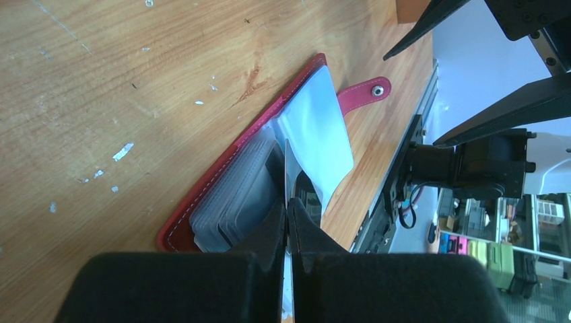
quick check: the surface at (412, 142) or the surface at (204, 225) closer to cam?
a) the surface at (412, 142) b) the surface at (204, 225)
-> b)
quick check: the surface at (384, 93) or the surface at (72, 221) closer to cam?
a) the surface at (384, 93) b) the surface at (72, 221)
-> b)
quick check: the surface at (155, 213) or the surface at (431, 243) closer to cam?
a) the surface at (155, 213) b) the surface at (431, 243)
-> a)
